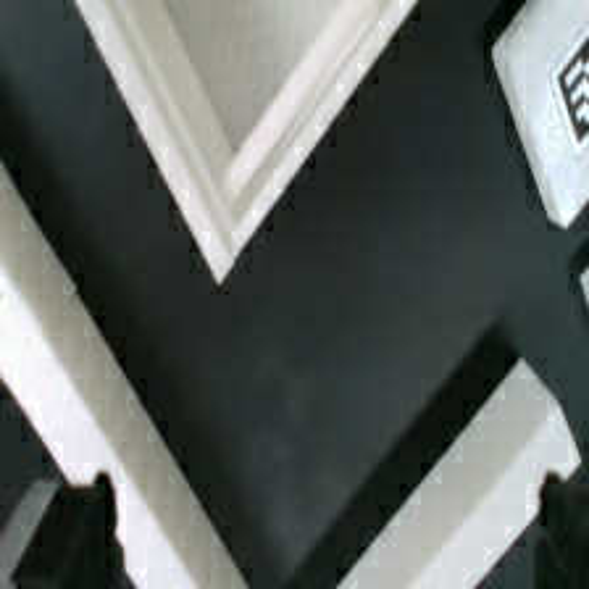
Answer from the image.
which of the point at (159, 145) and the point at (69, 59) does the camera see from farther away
The point at (69, 59), I'd say.
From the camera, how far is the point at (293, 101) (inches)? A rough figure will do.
Somewhere near 5 inches.
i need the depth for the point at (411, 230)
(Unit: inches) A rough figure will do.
Close to 8 inches.
